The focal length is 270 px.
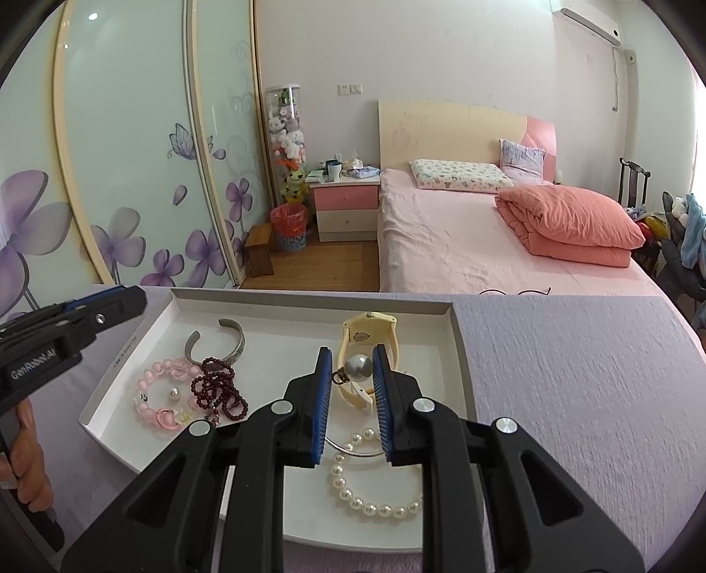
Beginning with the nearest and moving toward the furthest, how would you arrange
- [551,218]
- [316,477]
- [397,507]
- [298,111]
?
[397,507] < [316,477] < [551,218] < [298,111]

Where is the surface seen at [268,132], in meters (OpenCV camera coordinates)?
(-0.633, -1.159, 1.747)

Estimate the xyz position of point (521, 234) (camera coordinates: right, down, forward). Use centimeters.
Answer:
(75.8, -23.3, 103.3)

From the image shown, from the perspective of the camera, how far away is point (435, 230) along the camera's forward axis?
111.4cm

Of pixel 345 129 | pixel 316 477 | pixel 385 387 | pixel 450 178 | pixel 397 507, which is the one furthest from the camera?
pixel 345 129

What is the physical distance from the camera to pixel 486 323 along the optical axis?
26.4 centimetres

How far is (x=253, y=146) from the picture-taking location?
1.695m

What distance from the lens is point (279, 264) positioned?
1780 millimetres

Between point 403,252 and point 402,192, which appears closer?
point 403,252

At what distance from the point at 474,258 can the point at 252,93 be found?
1862 mm

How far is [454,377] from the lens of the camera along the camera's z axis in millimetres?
203

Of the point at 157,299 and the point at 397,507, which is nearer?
the point at 397,507

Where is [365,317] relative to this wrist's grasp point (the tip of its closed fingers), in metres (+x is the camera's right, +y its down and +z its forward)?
(0.010, -0.011, 0.096)

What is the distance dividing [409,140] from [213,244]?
1.492m

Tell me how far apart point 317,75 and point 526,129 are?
5.406 ft

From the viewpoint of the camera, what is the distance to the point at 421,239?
105.3 centimetres

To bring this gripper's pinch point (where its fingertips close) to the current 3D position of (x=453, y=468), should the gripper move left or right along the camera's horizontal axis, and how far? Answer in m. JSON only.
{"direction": "right", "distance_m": 0.022}

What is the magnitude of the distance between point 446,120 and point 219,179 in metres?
1.587

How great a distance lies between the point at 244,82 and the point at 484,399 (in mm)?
2099

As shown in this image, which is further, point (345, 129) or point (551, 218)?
point (345, 129)

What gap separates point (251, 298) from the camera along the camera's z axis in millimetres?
275

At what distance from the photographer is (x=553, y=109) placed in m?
1.432

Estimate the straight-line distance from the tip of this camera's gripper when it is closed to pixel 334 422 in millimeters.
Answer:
90

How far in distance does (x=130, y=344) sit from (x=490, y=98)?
2.375 metres

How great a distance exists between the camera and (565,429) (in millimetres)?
152

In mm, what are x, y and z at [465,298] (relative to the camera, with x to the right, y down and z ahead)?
(132, 14, 298)

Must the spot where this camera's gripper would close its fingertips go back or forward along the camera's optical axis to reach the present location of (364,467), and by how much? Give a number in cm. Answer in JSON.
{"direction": "forward", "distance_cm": 2.8}
